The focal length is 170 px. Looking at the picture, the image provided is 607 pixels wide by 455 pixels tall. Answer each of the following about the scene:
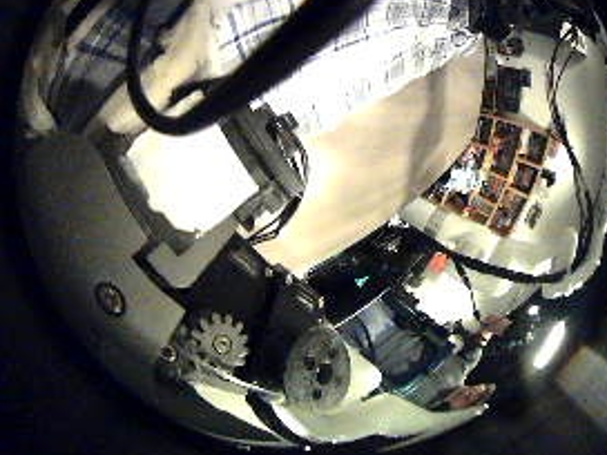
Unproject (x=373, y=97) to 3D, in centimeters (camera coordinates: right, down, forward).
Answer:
(7.3, -12.7, 12.6)

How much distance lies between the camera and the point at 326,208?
22.4cm

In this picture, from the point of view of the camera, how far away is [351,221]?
0.275m

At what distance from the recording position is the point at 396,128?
0.191 meters

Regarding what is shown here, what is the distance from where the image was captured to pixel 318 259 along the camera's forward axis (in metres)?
0.297

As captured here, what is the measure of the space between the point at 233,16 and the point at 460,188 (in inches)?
76.24

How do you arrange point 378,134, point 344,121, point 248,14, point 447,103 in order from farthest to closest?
point 447,103 → point 378,134 → point 344,121 → point 248,14

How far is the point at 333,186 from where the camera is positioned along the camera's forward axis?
0.203 m

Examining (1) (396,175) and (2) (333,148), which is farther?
(1) (396,175)

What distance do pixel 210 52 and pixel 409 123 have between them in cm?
28.1

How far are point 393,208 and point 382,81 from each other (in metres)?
0.268

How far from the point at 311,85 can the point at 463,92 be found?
526 mm

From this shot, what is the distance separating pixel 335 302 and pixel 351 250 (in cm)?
16.9

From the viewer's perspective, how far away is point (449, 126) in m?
0.281

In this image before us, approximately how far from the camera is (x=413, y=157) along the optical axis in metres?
0.262

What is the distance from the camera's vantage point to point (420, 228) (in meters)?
0.478

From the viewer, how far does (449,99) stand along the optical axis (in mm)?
220

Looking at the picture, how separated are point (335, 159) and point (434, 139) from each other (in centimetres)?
28.5

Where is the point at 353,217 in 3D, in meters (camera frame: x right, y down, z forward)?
(0.079, -0.013, 0.271)

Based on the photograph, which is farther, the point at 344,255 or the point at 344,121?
the point at 344,255

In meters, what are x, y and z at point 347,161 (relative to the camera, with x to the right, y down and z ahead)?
(0.052, -0.076, 0.188)

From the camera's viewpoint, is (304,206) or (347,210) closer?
(304,206)

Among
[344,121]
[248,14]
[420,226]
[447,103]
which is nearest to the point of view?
[248,14]
